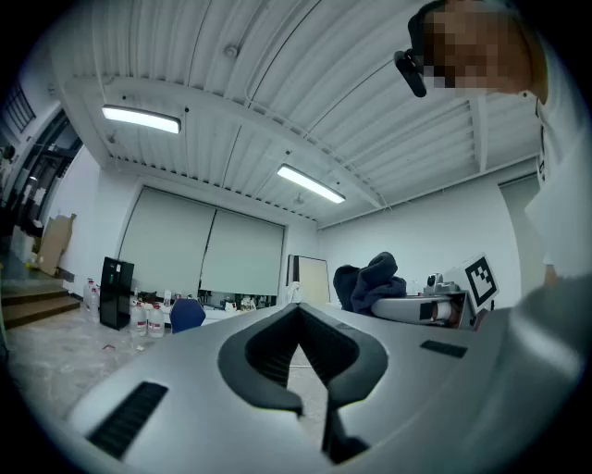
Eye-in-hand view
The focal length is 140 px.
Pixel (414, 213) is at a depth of 2.20 metres.
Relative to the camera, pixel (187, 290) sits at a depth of 2.34 metres.
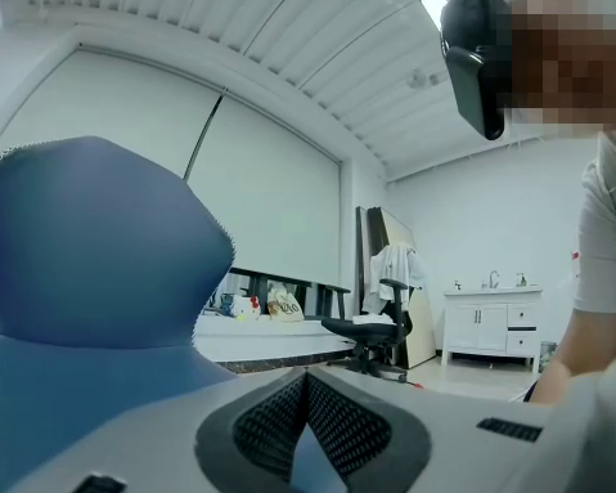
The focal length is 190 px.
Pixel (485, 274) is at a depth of 1.98 metres.
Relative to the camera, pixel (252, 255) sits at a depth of 1.70 metres.
